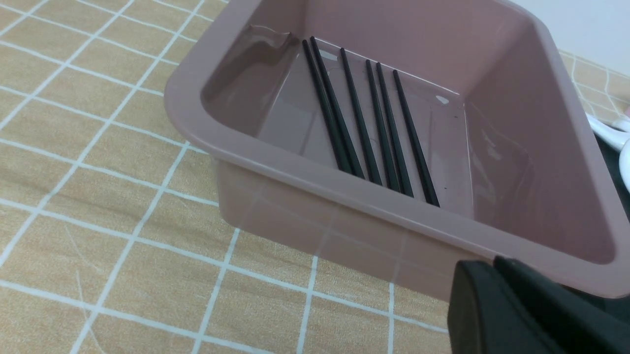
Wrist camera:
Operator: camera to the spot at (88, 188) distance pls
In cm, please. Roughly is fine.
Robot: Approximately 24 cm.
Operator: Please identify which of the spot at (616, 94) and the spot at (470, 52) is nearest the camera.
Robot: The spot at (470, 52).
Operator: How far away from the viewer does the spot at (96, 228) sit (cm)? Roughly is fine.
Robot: Approximately 22 cm.
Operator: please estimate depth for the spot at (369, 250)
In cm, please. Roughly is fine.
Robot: Approximately 23 cm.
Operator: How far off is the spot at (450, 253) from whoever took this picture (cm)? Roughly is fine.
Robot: Approximately 21 cm.
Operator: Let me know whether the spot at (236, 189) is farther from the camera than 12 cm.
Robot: Yep.
